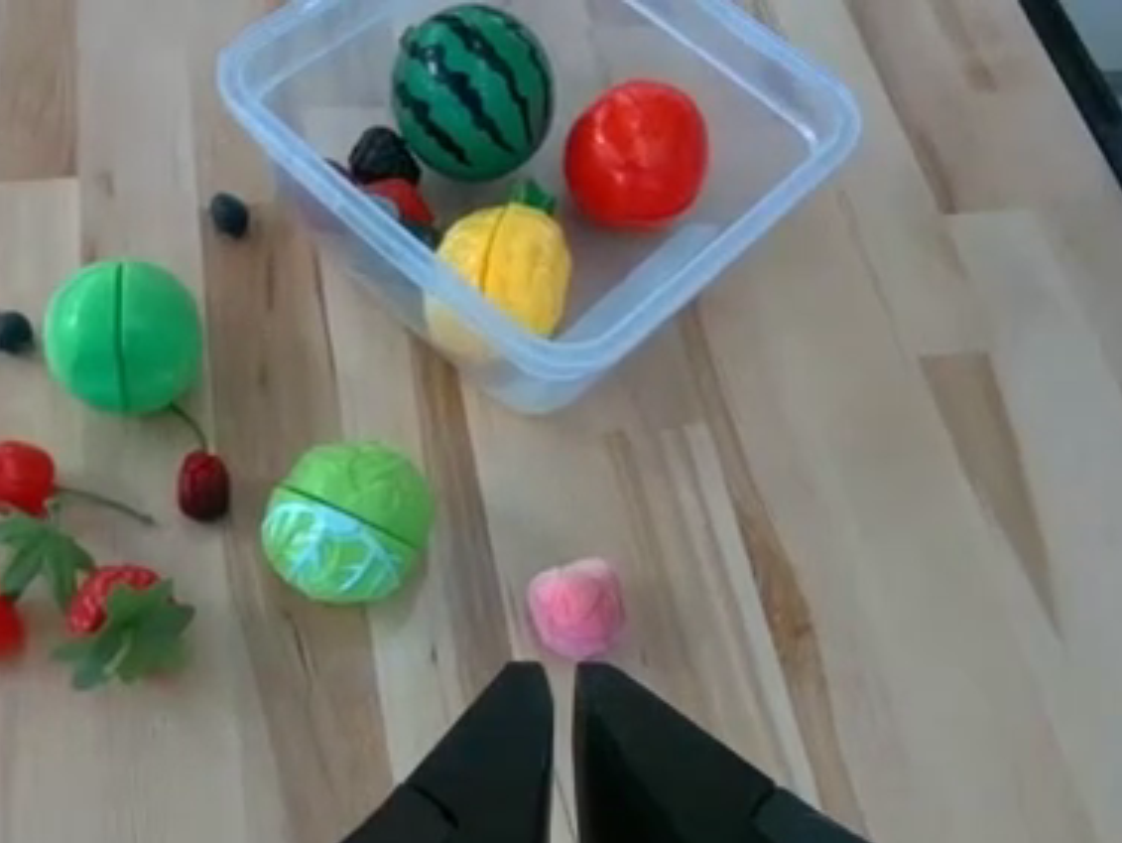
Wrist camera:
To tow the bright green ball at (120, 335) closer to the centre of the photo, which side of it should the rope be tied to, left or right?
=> Right
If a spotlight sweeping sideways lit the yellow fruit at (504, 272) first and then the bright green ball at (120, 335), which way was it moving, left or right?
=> Left
